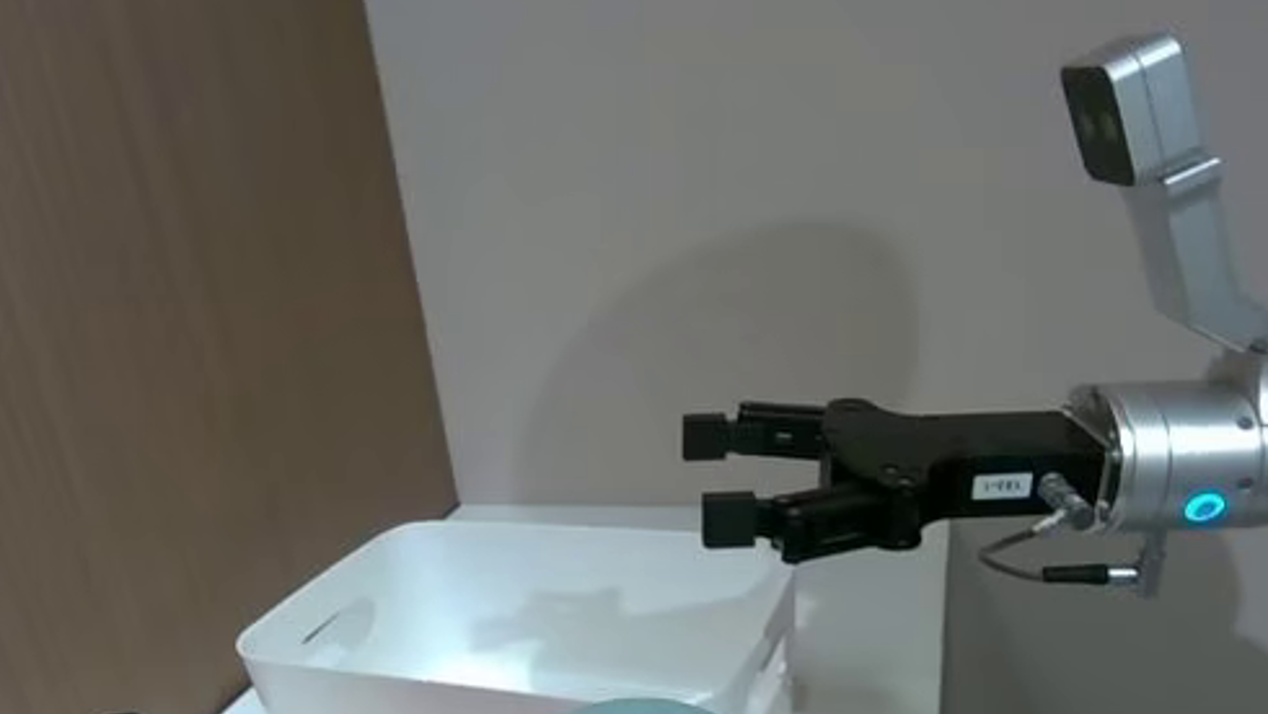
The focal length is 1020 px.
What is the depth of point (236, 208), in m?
0.75
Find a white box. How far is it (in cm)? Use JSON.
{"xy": [451, 635], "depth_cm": 74.3}
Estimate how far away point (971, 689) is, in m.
1.02
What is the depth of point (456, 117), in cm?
91.8
